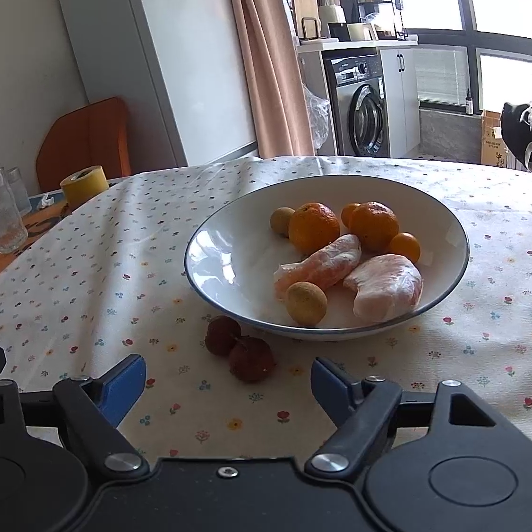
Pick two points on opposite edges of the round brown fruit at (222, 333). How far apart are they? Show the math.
Physical size ≈ 2.5 cm
Edges: (211, 352), (231, 319)
Size in the image = √((231 - 211)² + (352 - 319)²) = 39 px
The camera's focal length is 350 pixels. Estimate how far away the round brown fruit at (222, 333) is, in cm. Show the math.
Distance from the camera = focal length · physical size / size in the image = 350 · 2.5 / 39 = 22.4 cm
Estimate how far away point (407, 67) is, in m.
1.90
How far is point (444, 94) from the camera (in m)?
2.05
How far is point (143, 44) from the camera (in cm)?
85.5
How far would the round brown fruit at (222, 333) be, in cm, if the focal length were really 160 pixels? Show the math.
Distance from the camera = focal length · physical size / size in the image = 160 · 2.5 / 39 = 10.3 cm
